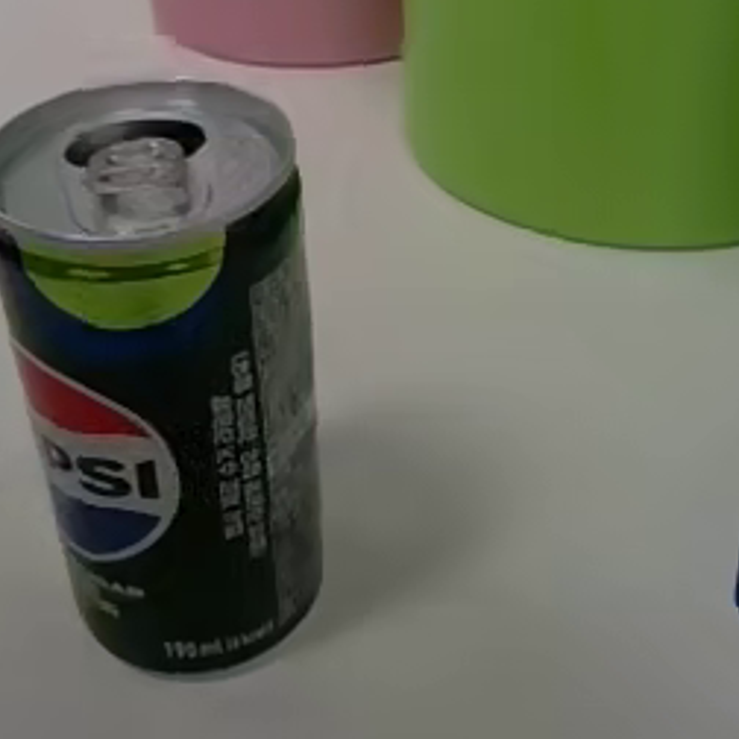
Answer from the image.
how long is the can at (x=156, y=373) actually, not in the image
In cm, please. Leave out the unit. 11.4
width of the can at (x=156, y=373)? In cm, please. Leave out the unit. 4.9
